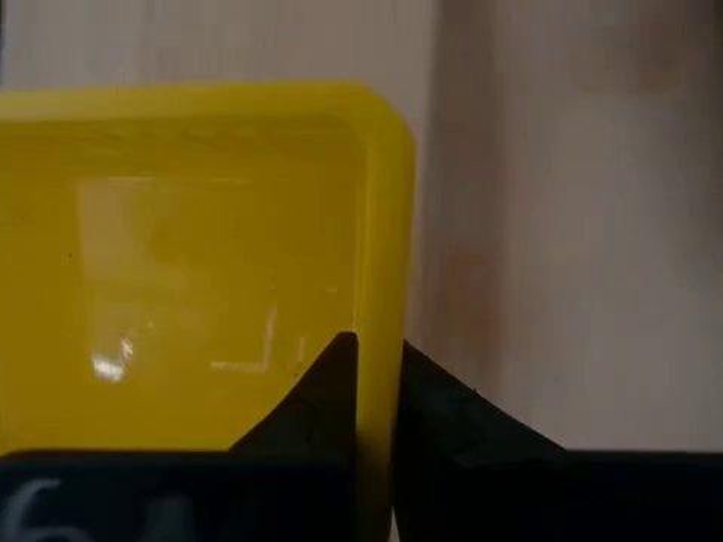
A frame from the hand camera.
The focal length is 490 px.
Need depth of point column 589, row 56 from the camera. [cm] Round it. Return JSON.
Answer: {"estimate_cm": 22}
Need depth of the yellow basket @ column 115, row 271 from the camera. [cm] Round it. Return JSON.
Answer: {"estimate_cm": 19}
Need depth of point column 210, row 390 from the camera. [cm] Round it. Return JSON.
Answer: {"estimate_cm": 19}
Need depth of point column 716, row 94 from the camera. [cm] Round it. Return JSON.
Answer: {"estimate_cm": 21}
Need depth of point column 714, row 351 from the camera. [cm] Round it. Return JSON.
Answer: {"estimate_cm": 21}
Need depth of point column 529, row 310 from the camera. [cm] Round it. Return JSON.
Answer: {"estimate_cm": 22}
